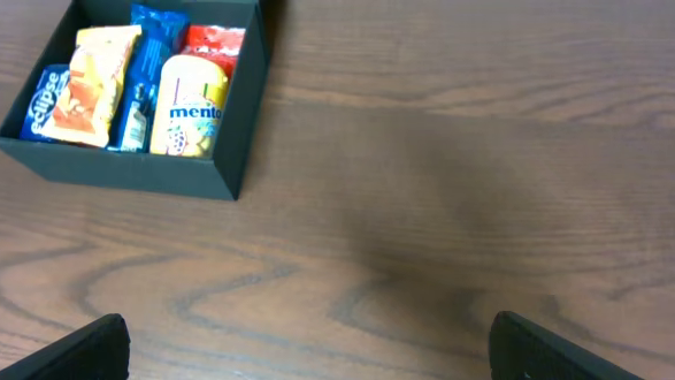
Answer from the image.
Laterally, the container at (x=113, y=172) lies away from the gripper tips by 17 cm to the left.
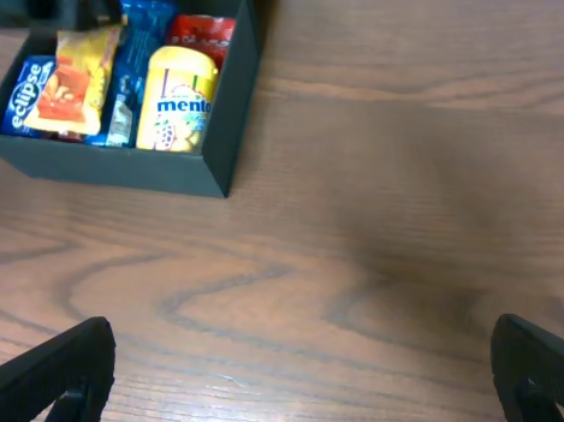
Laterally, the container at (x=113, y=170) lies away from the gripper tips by 16 cm to the left.
